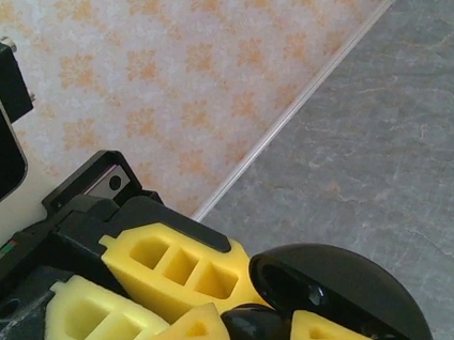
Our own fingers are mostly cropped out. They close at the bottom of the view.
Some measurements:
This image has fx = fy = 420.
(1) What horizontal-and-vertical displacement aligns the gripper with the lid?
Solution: Jog 1.2 centimetres right and 1.3 centimetres up.
